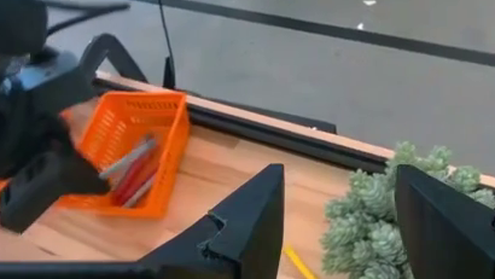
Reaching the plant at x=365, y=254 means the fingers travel three centimetres right, fourteen centimetres down and thirteen centimetres forward.
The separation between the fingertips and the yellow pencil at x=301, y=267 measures thirty-one centimetres.
